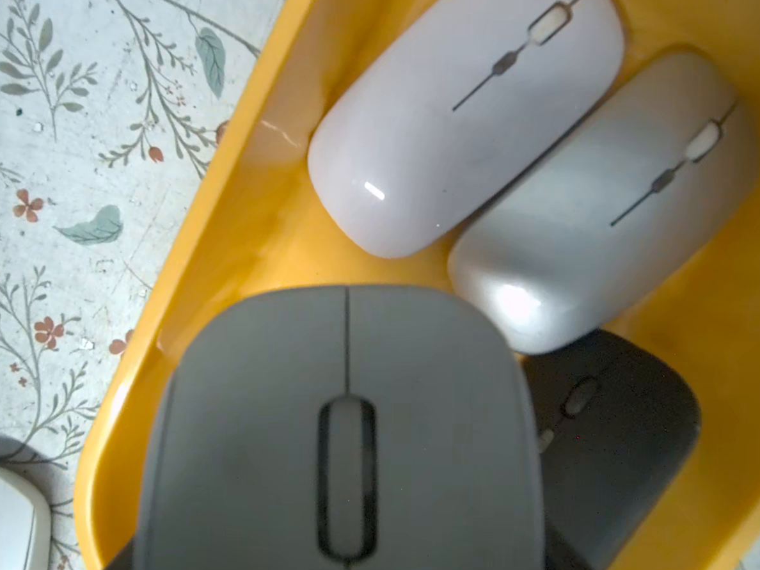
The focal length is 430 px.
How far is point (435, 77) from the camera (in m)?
0.131
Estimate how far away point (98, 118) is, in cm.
17.4
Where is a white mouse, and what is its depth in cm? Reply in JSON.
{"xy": [505, 63], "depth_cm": 12.8}
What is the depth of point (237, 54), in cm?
16.9
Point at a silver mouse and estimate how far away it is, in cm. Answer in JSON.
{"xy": [636, 188], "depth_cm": 13.4}
